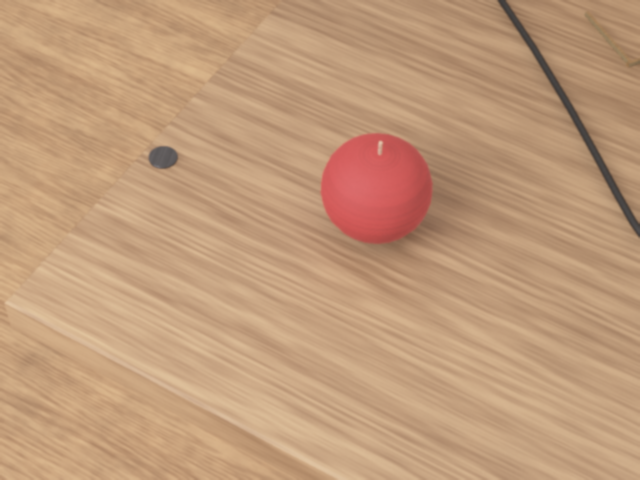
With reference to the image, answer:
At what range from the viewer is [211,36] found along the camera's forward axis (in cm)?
194.6

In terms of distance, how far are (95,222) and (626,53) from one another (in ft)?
1.406

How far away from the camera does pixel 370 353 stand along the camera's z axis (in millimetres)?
816

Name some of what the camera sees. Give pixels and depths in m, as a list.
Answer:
- coin [163,157]: 0.913 m

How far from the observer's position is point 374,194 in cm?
82.2

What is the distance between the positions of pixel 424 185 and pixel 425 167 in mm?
13

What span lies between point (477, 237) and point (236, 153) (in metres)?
0.182

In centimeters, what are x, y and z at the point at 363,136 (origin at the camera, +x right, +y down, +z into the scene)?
(2.9, -6.8, 84.8)

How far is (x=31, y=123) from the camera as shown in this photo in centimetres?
182.4

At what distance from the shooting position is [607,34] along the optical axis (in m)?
1.003

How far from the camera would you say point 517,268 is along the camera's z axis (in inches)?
33.94

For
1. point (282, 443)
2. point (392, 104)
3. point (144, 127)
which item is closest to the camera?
point (282, 443)

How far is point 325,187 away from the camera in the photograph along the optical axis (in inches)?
33.20

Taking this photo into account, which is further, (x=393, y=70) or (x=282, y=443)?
(x=393, y=70)

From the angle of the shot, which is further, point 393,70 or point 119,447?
point 119,447

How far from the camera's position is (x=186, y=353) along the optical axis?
0.813 metres

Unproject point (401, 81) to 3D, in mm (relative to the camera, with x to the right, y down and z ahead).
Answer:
(61, -119, 971)

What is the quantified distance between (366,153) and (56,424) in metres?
0.816
